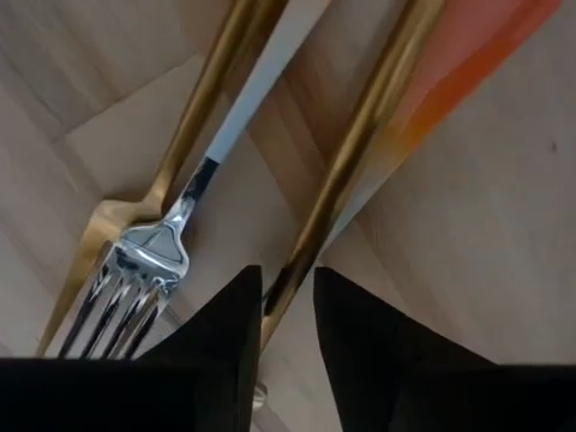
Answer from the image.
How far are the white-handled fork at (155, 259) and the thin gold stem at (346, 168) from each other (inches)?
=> 2.2 inches
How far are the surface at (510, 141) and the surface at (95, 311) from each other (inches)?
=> 4.7 inches
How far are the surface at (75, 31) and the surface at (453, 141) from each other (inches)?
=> 3.5 inches
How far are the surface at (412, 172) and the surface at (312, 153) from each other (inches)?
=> 1.0 inches
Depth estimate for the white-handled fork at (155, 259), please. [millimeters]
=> 102 millimeters
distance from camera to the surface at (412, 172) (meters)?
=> 0.099 meters
